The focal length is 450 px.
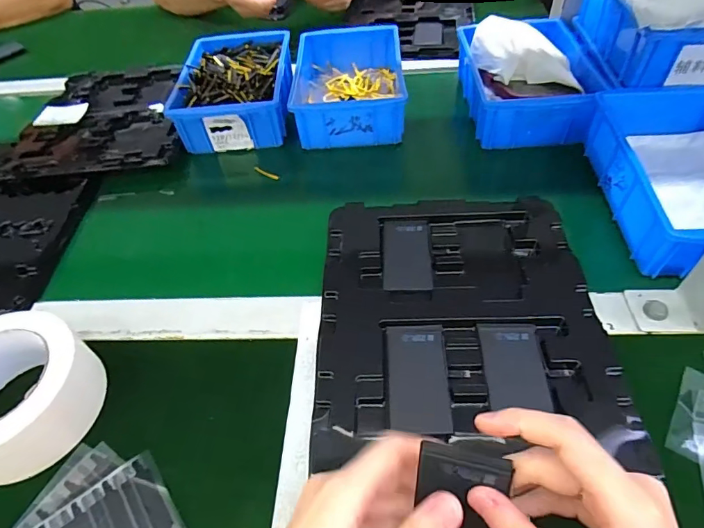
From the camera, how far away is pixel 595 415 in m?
0.31

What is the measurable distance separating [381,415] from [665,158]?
411mm

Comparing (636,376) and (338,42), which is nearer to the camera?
(636,376)

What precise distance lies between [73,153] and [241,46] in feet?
0.91

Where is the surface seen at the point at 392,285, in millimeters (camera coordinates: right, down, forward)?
(36, 19, 393)

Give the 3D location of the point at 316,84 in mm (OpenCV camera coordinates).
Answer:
(-52, -262, 652)

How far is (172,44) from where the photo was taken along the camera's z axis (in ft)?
2.79

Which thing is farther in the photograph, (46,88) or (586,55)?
(46,88)

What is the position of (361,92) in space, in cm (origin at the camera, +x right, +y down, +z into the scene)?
(1.3, -23.0, 59.7)

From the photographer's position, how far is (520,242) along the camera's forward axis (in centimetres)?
41.6

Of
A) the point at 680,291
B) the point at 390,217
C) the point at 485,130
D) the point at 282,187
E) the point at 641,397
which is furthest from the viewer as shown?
the point at 282,187

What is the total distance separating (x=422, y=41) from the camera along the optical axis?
71.4cm

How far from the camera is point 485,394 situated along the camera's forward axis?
32.1cm

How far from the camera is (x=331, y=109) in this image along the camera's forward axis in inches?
20.34

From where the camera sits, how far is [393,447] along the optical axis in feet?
0.78

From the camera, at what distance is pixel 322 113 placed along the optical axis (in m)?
0.52

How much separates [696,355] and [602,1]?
0.42 meters

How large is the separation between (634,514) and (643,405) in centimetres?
16.0

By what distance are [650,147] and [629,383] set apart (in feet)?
0.99

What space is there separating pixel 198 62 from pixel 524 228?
0.49 meters

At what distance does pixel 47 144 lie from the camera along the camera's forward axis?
23.00 inches

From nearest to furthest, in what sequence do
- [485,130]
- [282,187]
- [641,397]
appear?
1. [641,397]
2. [485,130]
3. [282,187]

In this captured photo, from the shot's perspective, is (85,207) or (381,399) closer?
(381,399)
